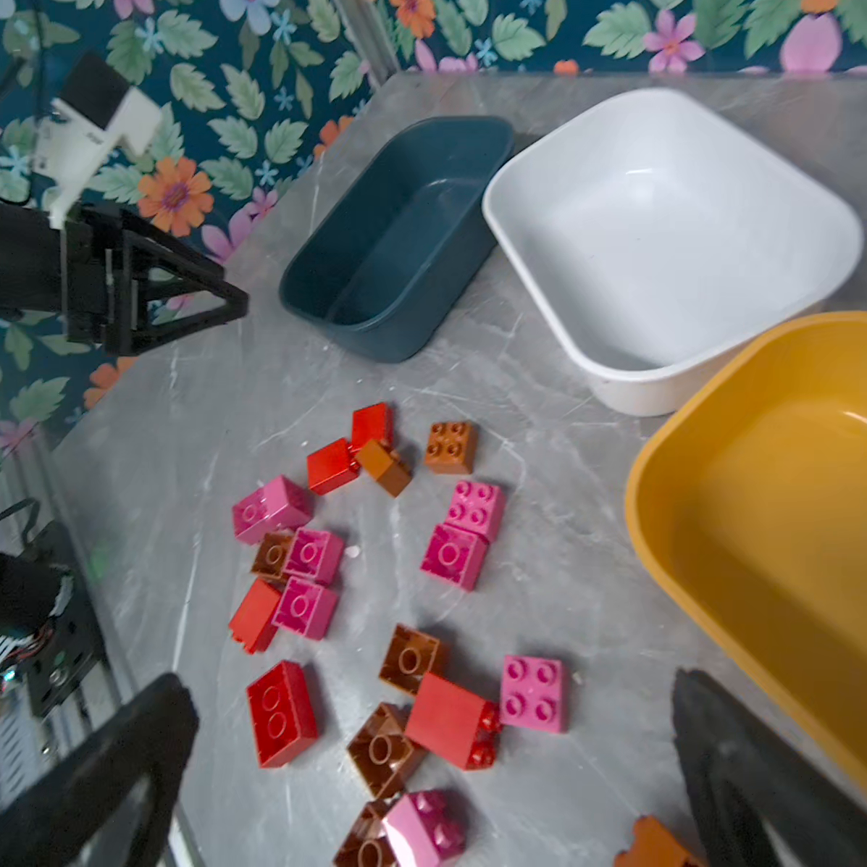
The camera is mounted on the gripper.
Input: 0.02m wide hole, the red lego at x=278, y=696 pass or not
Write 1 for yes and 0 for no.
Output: 0
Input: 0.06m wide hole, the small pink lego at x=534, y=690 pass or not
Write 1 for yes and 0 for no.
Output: 1
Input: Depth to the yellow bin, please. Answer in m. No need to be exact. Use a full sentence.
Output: Seen from the camera, the yellow bin lies at a depth of 0.25m.
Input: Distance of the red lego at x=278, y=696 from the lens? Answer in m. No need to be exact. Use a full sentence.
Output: The red lego at x=278, y=696 has a depth from the camera of 0.32m.
